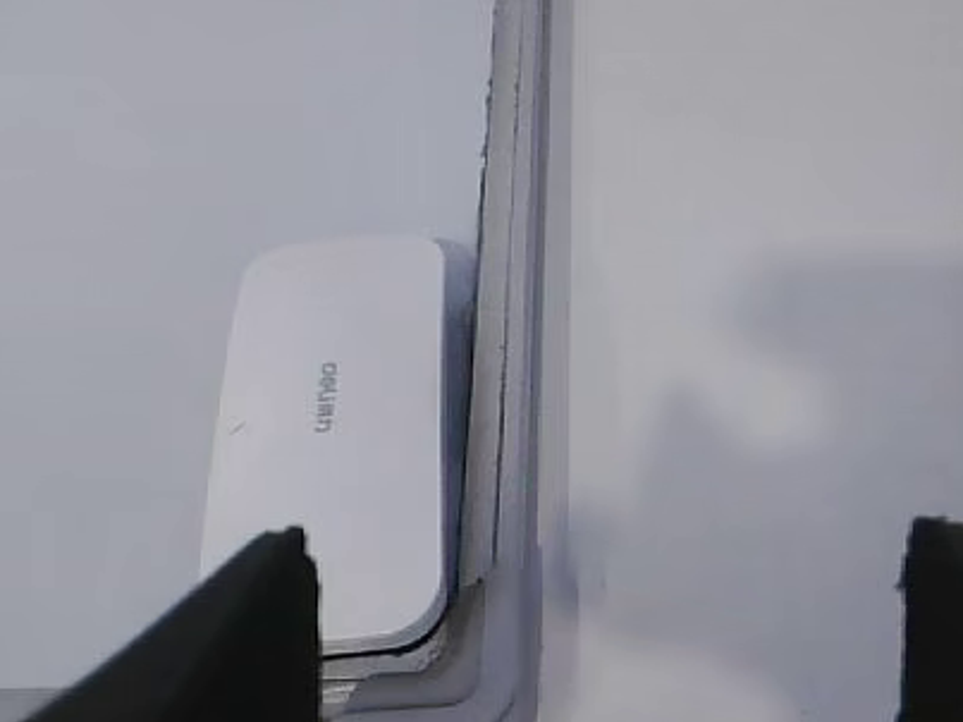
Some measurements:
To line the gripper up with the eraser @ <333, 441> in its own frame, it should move 7.1 cm to the left and 8.2 cm down.
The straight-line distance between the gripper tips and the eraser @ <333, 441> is 21.5 cm.
